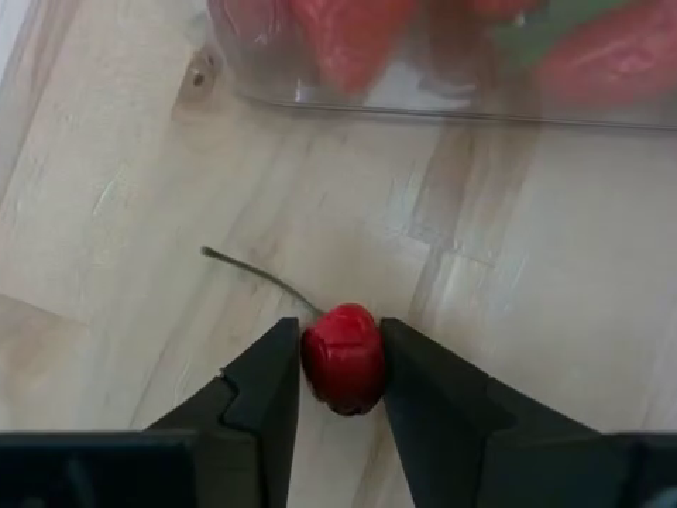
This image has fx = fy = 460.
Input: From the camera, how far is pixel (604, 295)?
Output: Relative to the camera, pixel (604, 295) sits at a depth of 116 mm.
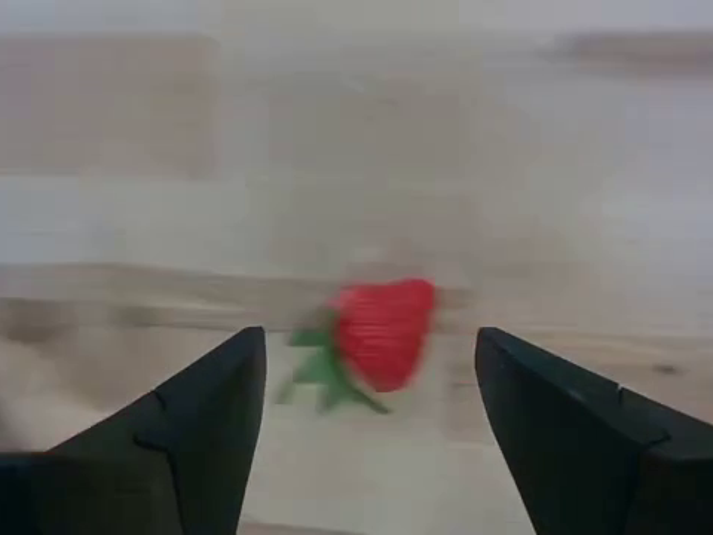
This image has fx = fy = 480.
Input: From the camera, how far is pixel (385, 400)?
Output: Relative to the camera, pixel (385, 400) sits at a depth of 168 mm.
